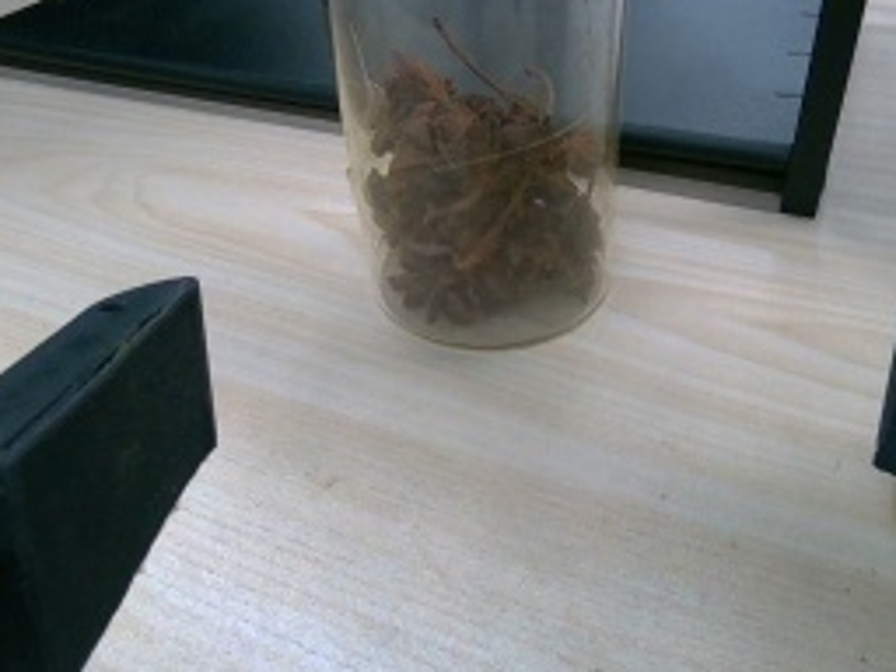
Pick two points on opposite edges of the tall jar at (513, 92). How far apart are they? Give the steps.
Actual span ~ 6.1 cm
Edges: (341, 92), (617, 92)
Apparent span = 617 - 341 = 276 px
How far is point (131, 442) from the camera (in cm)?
6.8
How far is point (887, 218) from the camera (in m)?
0.222
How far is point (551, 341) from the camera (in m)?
0.189
